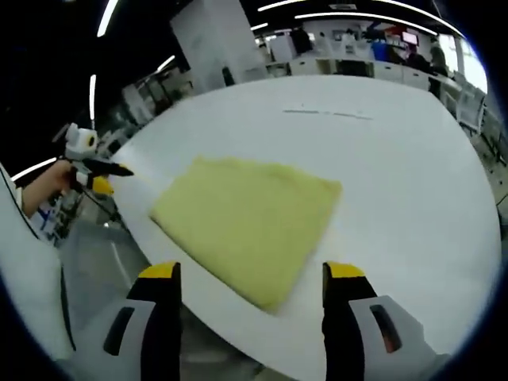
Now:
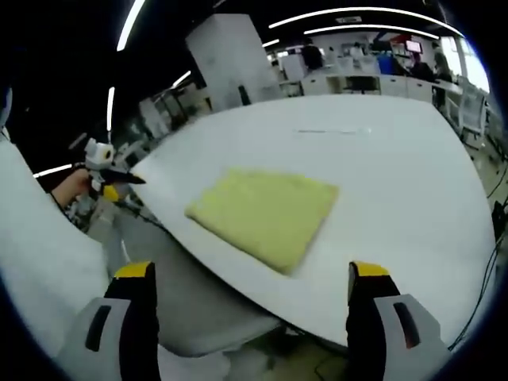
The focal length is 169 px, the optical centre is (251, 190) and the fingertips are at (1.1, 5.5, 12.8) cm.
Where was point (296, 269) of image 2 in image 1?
[284, 304]
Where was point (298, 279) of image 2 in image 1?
[287, 318]
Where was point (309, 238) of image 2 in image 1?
[303, 261]
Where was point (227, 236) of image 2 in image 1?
[193, 251]
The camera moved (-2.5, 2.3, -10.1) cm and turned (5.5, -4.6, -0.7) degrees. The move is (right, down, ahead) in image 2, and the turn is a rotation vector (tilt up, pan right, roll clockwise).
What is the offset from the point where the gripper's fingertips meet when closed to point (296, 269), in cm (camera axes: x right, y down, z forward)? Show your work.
Match in image 1: (284, 304)
Lens distortion: too large to triangulate
Depth: about 25.0 cm
Right of the camera: about 7.5 cm
Down from the camera: about 12.9 cm
From the fingertips = (right, down, depth) - fingertips = (7.5, 12.9, 25.0) - (1.1, 5.5, 12.8) = (6.4, 7.4, 12.2) cm
Between the fingers? no
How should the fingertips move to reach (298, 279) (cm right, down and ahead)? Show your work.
Match in image 1: (287, 318)
Lens distortion: too large to triangulate
Depth: about 23.6 cm
Right of the camera: about 7.6 cm
Down from the camera: about 14.1 cm
From the fingertips = (right, down, depth) - fingertips = (7.6, 14.1, 23.6) - (1.1, 5.5, 12.8) = (6.5, 8.6, 10.8) cm
Between the fingers? no
